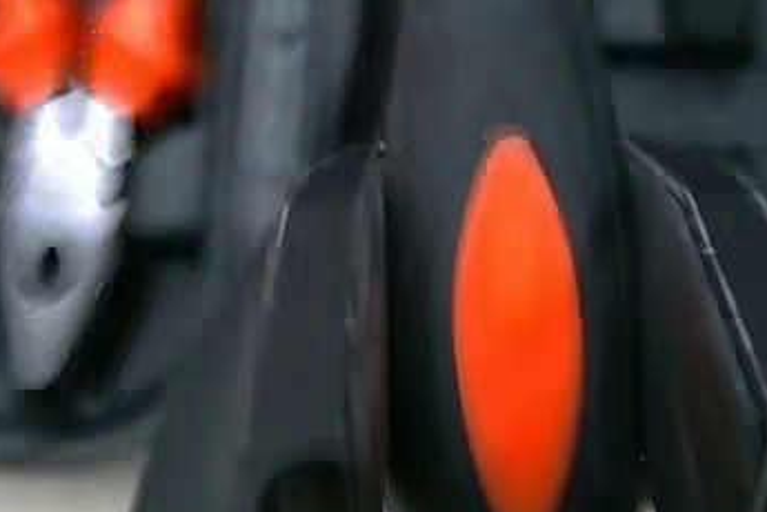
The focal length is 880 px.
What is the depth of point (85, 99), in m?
0.157
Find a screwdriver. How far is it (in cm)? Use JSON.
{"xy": [510, 341], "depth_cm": 7.3}
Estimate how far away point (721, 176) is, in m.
0.077
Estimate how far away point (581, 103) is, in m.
0.083
